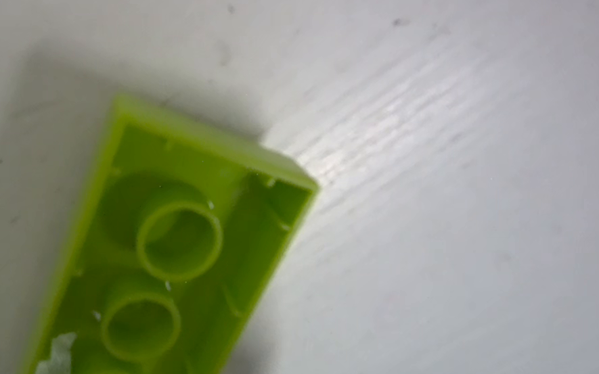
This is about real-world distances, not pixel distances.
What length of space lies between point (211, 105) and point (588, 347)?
0.118m

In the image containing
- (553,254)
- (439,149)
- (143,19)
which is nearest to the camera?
(143,19)

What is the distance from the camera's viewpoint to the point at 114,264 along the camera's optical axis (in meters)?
0.073

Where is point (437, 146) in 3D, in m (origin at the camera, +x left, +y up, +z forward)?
(-0.023, 0.007, 0.094)

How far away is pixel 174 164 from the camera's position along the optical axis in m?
0.071

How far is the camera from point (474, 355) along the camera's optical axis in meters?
0.127

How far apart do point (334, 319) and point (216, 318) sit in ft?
0.103

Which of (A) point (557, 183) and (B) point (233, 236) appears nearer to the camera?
(B) point (233, 236)

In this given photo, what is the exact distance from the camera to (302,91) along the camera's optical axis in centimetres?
7.7

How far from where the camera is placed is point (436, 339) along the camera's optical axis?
119mm

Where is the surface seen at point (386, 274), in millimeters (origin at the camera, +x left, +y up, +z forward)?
(-16, -17, 104)

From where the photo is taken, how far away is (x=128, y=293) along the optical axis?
7.0 centimetres

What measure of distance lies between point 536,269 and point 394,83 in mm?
59

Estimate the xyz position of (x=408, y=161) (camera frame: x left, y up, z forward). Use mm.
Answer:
(-18, 4, 92)

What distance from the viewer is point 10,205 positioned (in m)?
0.064

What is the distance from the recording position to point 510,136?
9.9 centimetres

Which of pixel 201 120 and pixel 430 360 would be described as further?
pixel 430 360

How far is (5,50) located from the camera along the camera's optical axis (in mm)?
55

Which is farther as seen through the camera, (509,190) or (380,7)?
(509,190)

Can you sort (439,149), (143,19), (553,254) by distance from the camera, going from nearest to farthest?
(143,19)
(439,149)
(553,254)

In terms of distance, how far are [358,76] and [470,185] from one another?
0.034 m

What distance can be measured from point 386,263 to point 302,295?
0.059 feet

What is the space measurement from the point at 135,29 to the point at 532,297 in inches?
4.15
